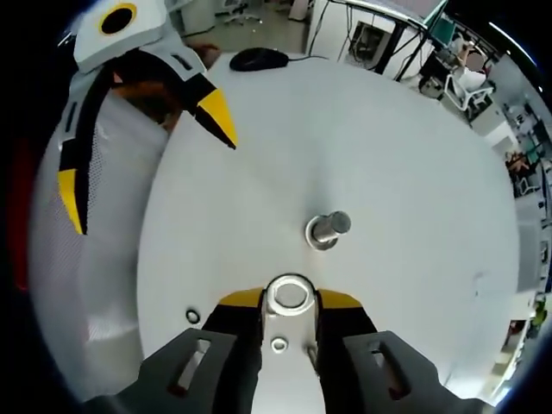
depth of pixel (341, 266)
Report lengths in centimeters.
Roughly 18.5 centimeters.

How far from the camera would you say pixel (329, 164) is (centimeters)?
Roughly 21.6 centimeters.

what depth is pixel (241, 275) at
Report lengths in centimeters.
Roughly 17.7 centimeters.

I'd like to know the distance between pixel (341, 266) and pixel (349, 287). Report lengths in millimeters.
Roughly 27 millimeters.

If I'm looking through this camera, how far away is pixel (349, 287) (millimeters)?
Roughly 180 millimeters.

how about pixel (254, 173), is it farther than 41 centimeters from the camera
Nope.

